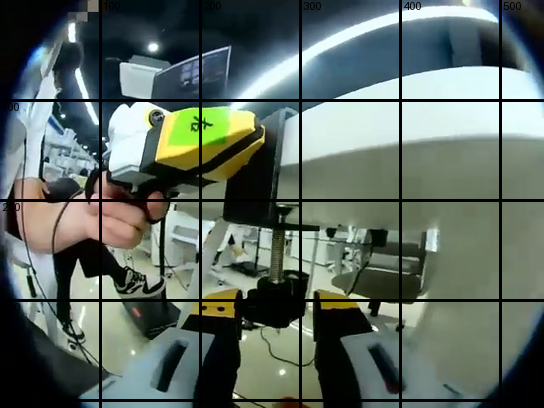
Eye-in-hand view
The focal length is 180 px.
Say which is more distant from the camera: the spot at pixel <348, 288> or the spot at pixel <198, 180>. The spot at pixel <348, 288>
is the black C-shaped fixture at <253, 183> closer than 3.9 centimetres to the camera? No
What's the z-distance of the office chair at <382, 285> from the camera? 73.3 centimetres
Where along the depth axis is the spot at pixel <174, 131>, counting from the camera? 6.8 centimetres
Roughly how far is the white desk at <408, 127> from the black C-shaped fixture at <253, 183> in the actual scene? 6.7 centimetres
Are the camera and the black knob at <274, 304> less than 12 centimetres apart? Yes
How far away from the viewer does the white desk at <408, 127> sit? 3.6 centimetres
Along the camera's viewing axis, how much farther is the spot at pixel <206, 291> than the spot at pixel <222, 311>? 124.8 centimetres
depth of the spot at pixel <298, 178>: 8.4 centimetres
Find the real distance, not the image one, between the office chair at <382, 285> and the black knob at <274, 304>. 89.7 centimetres
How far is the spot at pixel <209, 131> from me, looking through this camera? 6.9 centimetres
